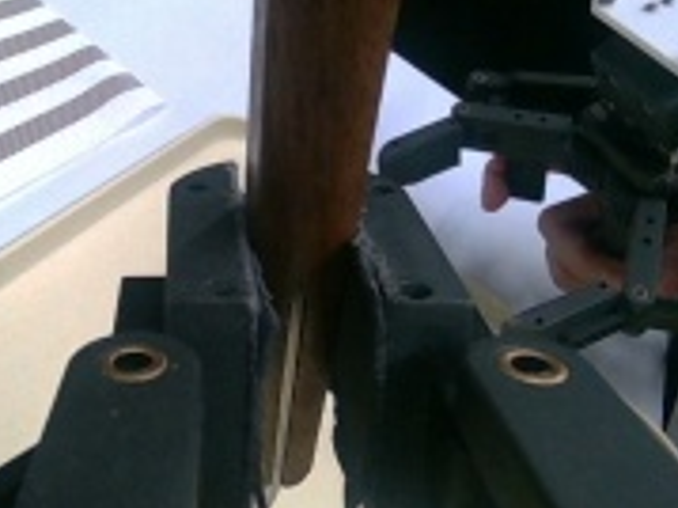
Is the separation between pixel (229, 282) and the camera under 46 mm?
no
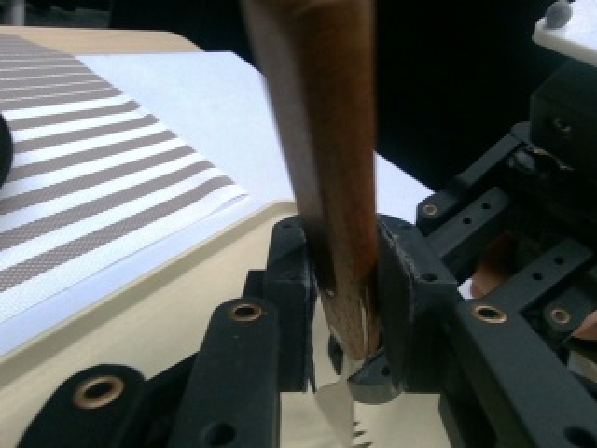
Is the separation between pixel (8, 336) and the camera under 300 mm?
yes
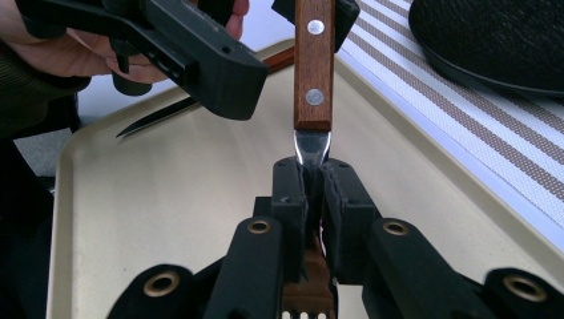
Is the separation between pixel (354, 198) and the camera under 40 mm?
no
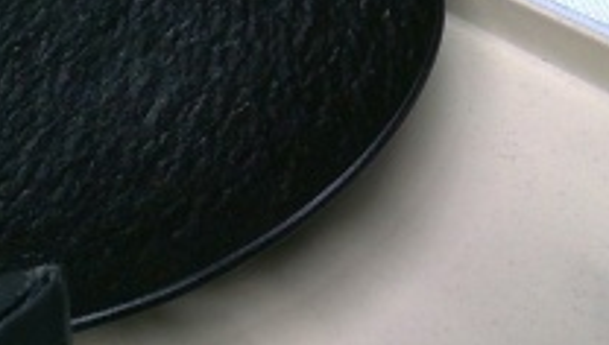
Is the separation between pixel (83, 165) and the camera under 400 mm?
yes
